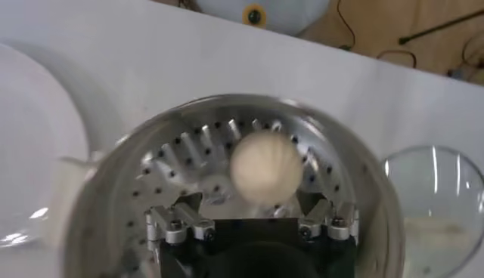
Query: What does the baozi measure across in inches? Number only.
Result: 2.8
Query: what is distance of the tray to the camera
In inches, please. Number only.
Result: 10.6
Query: what is distance of the baozi to the camera
In inches, please. Number only.
Result: 9.2
